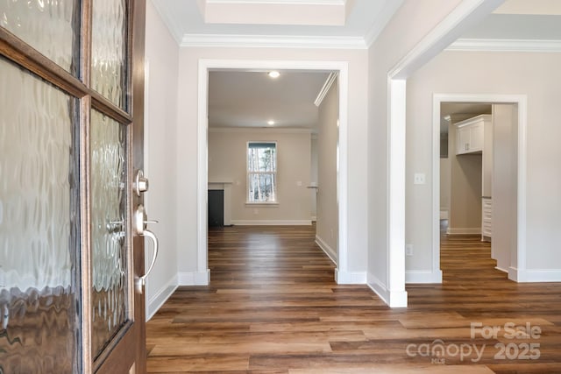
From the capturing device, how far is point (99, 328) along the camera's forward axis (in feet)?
2.35

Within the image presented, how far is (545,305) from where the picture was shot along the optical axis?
2676 millimetres

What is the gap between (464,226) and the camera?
21.8ft

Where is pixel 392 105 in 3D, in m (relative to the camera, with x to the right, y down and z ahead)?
(0.93, -0.68, 2.61)

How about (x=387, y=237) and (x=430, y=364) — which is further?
(x=387, y=237)

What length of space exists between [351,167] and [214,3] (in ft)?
6.53

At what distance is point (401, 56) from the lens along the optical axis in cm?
243

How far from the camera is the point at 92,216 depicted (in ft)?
2.31

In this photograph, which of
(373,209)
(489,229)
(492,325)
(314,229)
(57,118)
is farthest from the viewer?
(314,229)

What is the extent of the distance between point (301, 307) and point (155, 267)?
1.22 metres

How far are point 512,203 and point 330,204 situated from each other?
84.4 inches

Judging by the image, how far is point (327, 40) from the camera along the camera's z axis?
3.12m

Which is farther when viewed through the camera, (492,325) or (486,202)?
(486,202)

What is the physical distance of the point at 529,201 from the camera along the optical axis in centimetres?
334

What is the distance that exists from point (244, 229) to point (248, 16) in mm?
5298

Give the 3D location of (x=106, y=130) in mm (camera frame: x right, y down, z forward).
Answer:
(-421, -136, 761)

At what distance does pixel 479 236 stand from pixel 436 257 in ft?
12.7

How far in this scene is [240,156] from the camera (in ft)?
27.5

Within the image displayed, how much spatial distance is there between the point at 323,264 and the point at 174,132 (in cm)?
243

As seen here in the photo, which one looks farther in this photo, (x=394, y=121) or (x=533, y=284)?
(x=533, y=284)

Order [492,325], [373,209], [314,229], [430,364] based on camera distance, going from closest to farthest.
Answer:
1. [430,364]
2. [492,325]
3. [373,209]
4. [314,229]

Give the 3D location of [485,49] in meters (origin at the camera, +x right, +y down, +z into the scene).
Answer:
(2.15, -1.45, 3.31)

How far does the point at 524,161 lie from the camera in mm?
3326
